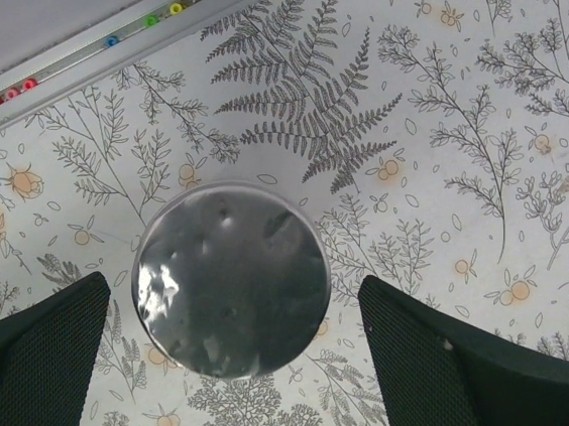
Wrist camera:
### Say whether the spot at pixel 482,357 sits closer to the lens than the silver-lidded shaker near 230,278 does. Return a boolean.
True

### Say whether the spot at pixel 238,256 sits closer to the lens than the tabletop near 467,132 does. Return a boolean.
True

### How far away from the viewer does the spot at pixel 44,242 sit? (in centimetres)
25.6

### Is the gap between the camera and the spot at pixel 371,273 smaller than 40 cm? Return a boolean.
True

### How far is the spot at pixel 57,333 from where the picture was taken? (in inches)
3.9

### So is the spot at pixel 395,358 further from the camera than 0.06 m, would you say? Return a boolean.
True

